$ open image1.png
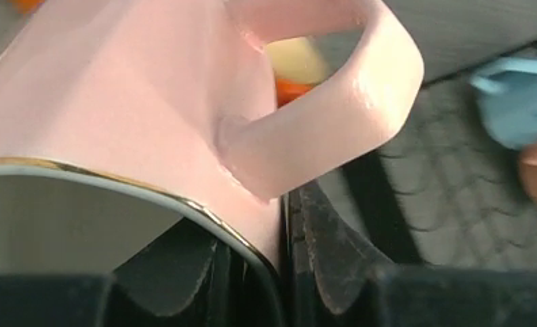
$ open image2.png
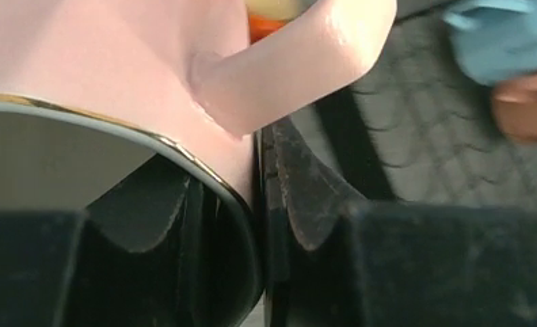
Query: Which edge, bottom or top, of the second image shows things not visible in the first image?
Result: Bottom.
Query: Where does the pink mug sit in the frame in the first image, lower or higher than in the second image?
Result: Lower.
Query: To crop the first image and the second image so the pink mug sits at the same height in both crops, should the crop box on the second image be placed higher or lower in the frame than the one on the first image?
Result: Higher.
